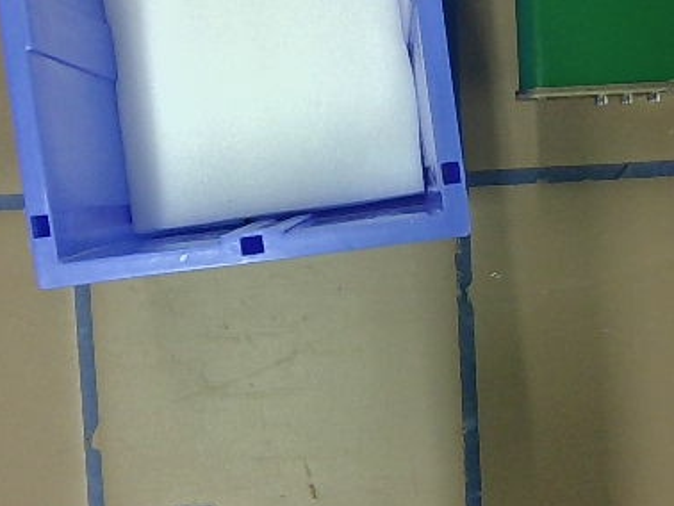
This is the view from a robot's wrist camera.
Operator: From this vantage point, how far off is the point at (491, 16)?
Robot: Roughly 49.8cm
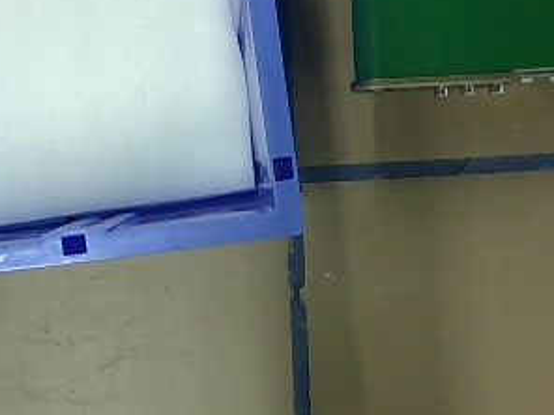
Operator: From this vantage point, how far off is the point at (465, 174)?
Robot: Roughly 52.0cm
